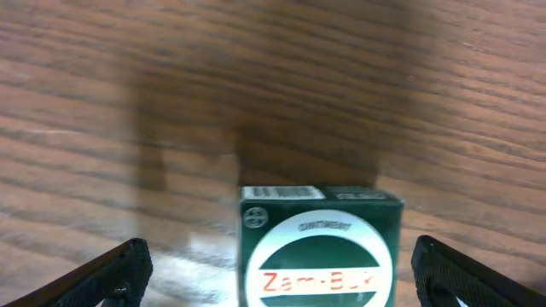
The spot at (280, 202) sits 0.102 m from the camera.
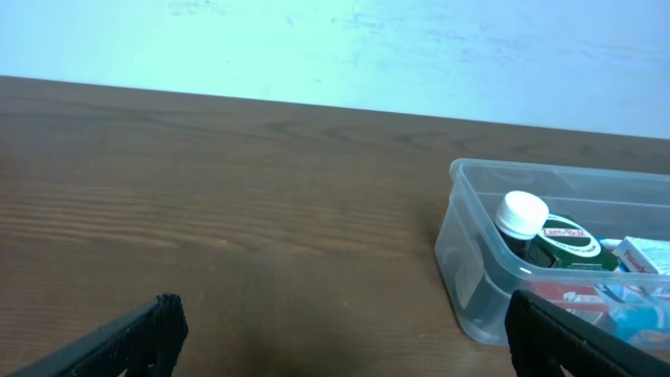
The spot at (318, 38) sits 0.535 m from the camera.
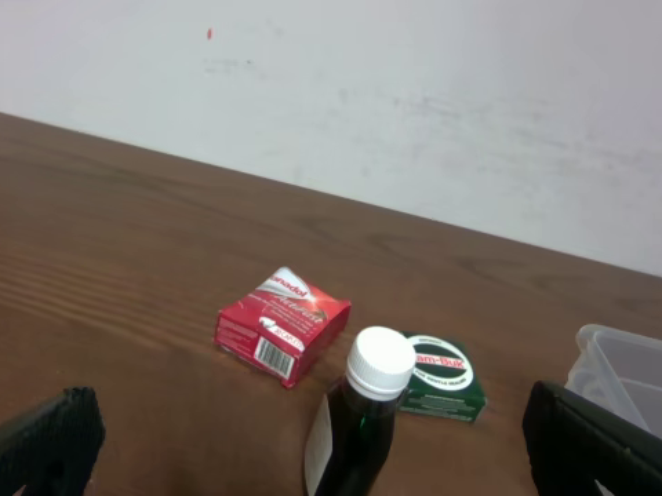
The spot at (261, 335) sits 0.313 m from the camera.
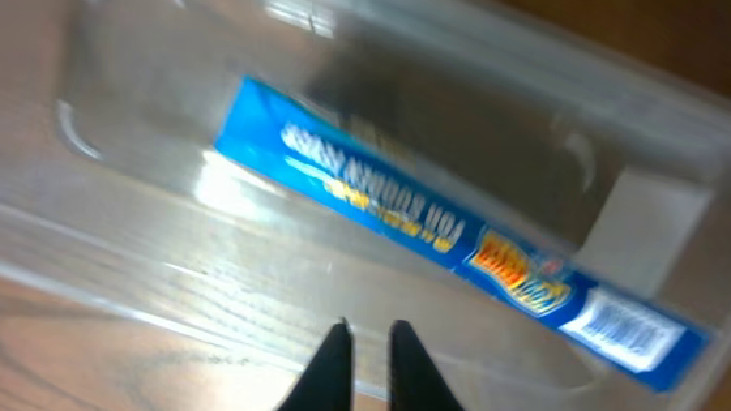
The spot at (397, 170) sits 0.128 m from the camera.
